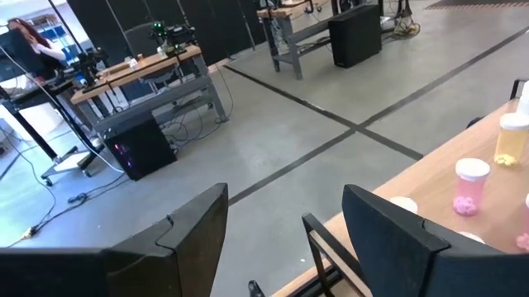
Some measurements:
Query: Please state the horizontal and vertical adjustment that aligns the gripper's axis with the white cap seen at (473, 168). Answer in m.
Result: right: 0.19 meters, down: 0.05 meters
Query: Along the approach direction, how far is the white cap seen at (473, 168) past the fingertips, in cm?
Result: 14 centimeters
